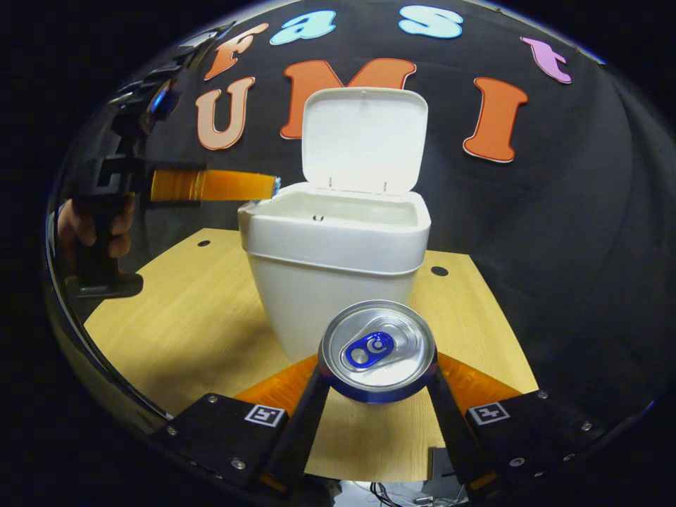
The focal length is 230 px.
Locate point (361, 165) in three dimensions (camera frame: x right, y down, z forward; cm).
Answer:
(3.3, -16.1, 33.4)

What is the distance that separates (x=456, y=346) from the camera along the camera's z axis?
360 millimetres

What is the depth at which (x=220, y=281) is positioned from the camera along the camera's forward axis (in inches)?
22.13

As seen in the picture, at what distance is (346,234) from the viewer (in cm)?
18.7

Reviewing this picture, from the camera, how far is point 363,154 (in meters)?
0.32

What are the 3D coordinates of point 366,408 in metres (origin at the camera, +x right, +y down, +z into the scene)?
(0.032, 0.269, 0.265)

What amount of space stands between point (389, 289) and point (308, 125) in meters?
0.31

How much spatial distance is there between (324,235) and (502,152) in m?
0.58

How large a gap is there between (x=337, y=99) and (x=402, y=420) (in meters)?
0.57

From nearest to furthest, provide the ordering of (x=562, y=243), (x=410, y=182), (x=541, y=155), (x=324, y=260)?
(x=324, y=260), (x=410, y=182), (x=541, y=155), (x=562, y=243)

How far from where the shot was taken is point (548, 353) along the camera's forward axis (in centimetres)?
44.2

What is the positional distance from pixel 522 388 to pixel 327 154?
59.3 centimetres

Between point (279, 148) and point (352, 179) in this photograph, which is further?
point (279, 148)

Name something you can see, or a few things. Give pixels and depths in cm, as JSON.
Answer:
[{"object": "table", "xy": [189, 317], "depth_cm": 42.9}, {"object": "can", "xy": [377, 350], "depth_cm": 11.0}]

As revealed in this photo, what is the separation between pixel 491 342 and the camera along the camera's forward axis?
353 millimetres

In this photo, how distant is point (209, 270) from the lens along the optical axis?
609 millimetres

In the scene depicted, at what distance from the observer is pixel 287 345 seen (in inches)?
12.49

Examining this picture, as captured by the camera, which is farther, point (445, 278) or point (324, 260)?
point (445, 278)
